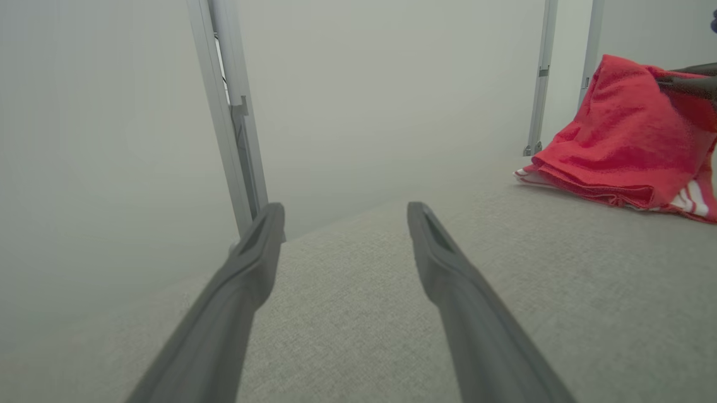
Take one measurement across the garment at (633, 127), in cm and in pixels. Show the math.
Real size: about 16.0 cm
Edge pixels: (616, 206), (647, 65)
Size in the image = sqrt((647 - 616)^2 + (206 - 65)^2) = 144 px
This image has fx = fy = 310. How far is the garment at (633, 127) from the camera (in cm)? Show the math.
Depth = focal length * real size / size in the image = 310 * 16.0 / 144 = 34.4 cm
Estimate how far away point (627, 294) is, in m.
0.213
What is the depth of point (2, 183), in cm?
38.6
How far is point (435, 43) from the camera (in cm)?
74.4
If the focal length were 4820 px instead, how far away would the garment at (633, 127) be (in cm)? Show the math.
Depth = focal length * real size / size in the image = 4820 * 16.0 / 144 = 535.6 cm
